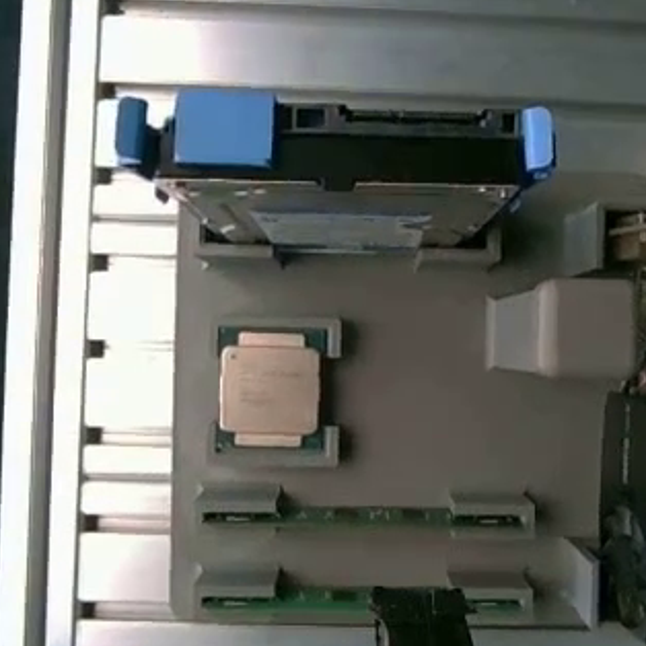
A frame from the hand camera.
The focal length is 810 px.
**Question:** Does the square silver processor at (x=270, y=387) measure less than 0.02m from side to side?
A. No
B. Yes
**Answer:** A

